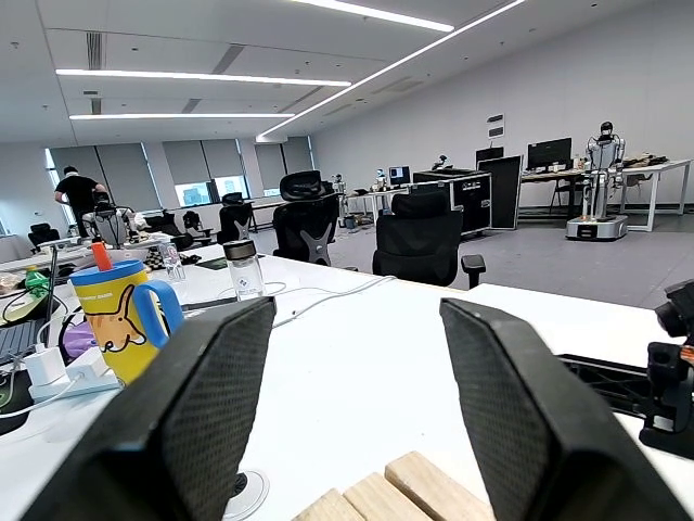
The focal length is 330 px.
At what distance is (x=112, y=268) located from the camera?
42.3 cm

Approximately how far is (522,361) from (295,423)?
38.6 centimetres

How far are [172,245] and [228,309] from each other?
1306mm

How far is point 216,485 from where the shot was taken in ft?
0.217

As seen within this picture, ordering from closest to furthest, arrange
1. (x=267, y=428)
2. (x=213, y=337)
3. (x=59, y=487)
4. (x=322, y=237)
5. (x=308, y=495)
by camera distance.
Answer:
1. (x=59, y=487)
2. (x=213, y=337)
3. (x=308, y=495)
4. (x=267, y=428)
5. (x=322, y=237)

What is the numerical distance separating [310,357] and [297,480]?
0.234 metres

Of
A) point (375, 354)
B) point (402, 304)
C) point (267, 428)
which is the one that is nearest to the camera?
point (267, 428)

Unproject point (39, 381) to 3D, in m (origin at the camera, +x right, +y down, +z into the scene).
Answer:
(-0.504, 0.157, 0.523)

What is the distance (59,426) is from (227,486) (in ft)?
1.886

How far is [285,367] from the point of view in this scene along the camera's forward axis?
529 mm

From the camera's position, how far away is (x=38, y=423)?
1.551ft

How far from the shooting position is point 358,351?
54.3 cm

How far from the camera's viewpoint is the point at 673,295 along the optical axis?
215mm

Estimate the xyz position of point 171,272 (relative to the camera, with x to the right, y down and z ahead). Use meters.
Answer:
(-0.681, -0.040, 1.232)

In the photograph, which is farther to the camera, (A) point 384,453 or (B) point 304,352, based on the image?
(B) point 304,352

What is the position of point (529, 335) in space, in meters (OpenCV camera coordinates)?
(0.036, 0.011, 0.068)

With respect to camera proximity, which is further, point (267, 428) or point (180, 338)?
point (267, 428)

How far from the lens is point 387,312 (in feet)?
2.230

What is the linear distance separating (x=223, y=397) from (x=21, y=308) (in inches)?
54.89

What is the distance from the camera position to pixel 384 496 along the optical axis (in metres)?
0.269

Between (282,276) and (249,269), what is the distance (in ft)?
1.264

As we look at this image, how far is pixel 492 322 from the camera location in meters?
0.071

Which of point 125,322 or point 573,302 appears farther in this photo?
point 573,302
